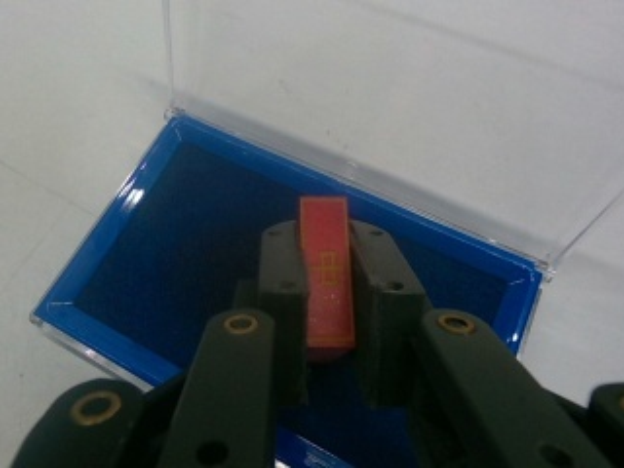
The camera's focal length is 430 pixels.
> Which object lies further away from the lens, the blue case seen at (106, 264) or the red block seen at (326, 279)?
blue case
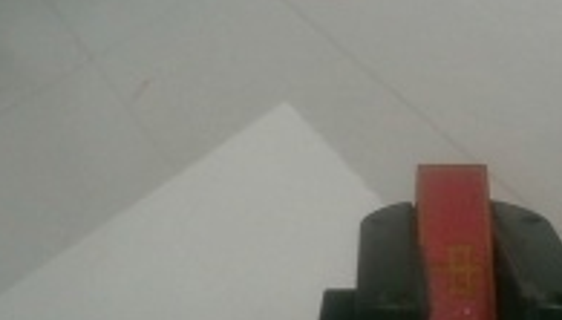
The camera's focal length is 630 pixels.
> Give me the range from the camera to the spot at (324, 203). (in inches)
9.5
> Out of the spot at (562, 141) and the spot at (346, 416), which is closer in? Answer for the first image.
spot at (346, 416)
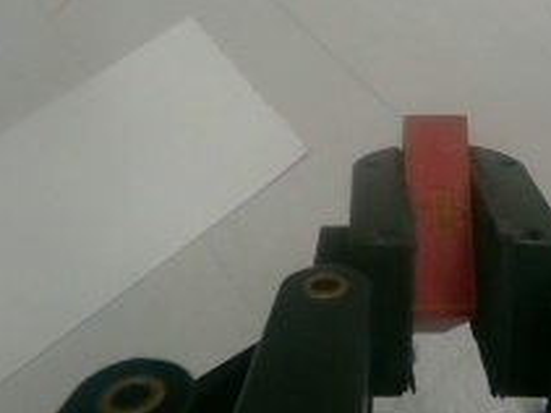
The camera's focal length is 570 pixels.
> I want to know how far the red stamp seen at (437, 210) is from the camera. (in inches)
3.6
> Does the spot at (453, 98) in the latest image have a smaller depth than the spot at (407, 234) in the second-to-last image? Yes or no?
no
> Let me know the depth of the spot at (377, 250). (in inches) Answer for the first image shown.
3.6
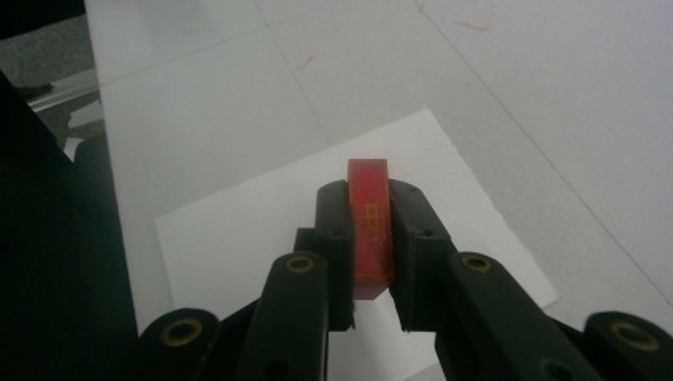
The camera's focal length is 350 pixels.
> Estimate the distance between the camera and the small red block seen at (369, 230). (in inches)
3.6
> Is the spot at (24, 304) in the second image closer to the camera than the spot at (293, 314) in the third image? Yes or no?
no
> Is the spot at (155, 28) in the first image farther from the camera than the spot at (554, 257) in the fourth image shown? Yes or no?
yes
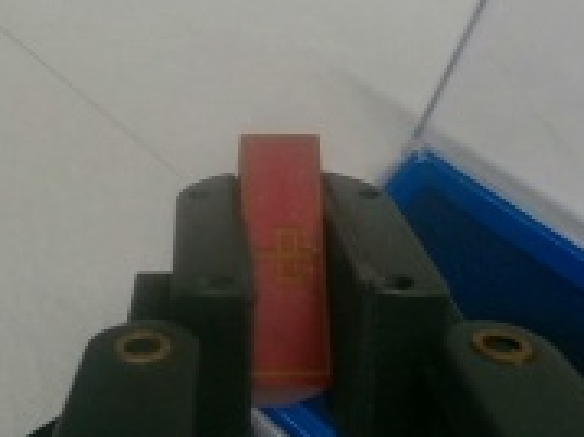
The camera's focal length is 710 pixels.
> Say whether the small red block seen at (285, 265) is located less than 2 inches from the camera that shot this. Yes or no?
no
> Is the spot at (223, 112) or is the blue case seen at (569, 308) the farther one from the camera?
spot at (223, 112)
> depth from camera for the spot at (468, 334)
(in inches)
3.0
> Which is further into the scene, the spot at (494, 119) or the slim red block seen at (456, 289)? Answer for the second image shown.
spot at (494, 119)
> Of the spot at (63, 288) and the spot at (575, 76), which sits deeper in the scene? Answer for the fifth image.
spot at (575, 76)
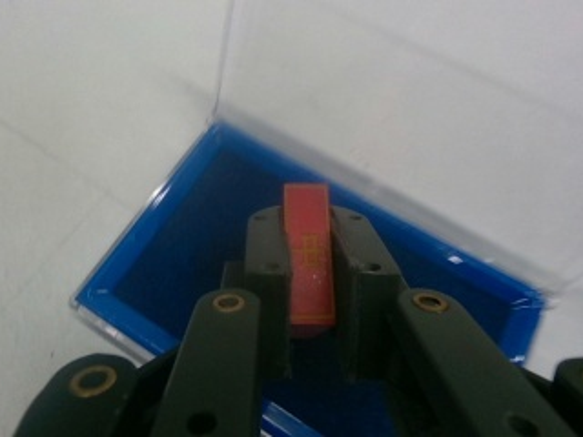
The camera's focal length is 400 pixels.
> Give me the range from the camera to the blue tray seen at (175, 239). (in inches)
5.3
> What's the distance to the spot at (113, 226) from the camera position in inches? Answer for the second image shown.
10.5
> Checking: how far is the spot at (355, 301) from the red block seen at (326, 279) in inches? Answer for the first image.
0.3
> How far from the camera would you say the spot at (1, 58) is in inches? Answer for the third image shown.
12.0
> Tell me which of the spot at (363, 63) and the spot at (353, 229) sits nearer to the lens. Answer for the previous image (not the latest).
spot at (353, 229)
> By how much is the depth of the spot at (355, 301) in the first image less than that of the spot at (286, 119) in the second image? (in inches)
7.3
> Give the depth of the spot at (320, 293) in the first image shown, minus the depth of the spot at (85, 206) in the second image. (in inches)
-7.4
